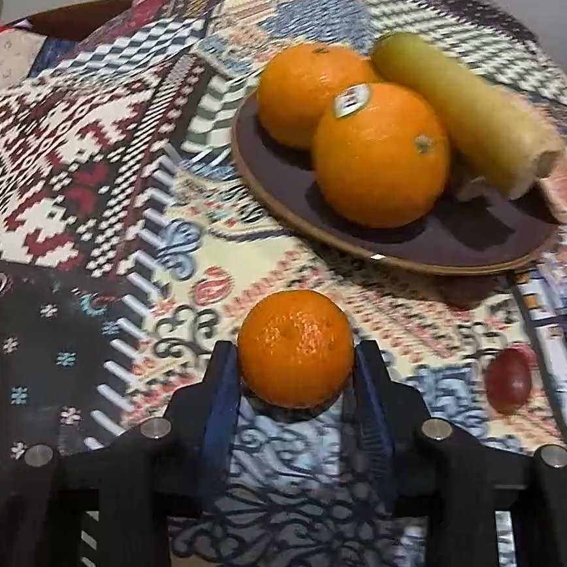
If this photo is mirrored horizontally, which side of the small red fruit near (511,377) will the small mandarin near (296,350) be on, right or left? Right
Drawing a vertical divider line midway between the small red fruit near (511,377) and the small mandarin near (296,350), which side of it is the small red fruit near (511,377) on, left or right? Right
